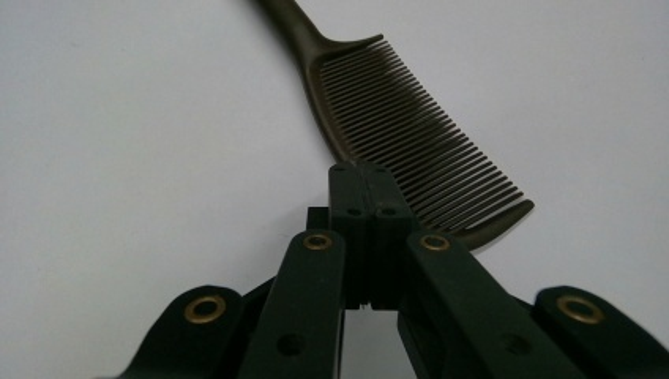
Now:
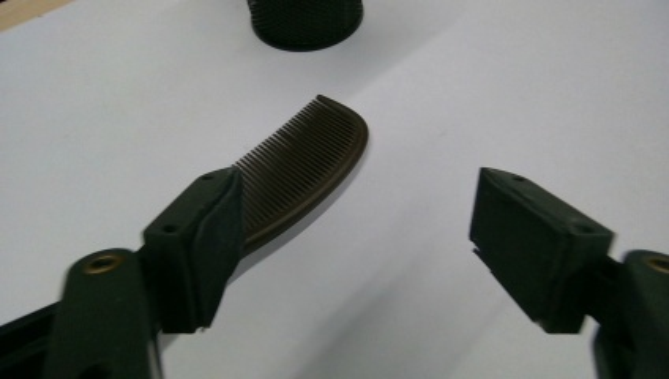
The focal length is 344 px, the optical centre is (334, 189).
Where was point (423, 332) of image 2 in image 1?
[512, 107]
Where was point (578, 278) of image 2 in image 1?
on the gripper
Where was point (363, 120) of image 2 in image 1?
out of view
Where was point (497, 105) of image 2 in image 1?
out of view
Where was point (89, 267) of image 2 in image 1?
on the gripper
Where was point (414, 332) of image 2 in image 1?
[503, 106]
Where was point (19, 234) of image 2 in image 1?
[161, 16]
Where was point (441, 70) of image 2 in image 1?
out of view
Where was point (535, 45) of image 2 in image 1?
out of view
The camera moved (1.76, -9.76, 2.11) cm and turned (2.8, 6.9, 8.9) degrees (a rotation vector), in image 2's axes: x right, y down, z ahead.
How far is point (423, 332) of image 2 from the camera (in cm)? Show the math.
Same point in image 1: (512, 107)
Lens distortion: small
With the camera's turn undone = (512, 107) rotated by (-2.8, -6.9, -8.9) degrees = (448, 106)
Disparity in y = 106 − 332 = -226 px
Pixels from centre = 106 − 189 = -83 px
Depth = (focal length × move down − pixels from centre × move ahead) ÷ disparity = (344 × (-9.76) − (-83) × 2.11) ÷ (-226) = (-3357.44 − (-175.13)) ÷ (-226) = -3182.31 ÷ (-226) = 14.1 cm
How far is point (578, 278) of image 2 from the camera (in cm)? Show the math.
Same point in image 1: it moves with the camera, so can't triangulate
Depth ≈ 7.1 cm
